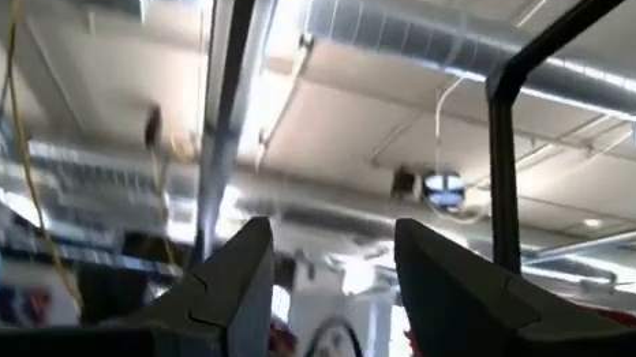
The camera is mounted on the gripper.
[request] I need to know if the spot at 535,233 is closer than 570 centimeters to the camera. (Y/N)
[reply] Y
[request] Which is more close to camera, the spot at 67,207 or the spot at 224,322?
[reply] spot at 224,322
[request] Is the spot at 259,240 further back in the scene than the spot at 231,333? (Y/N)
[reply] Y
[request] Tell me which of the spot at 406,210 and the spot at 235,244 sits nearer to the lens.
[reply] spot at 235,244
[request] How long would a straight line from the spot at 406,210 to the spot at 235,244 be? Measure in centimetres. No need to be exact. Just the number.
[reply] 393
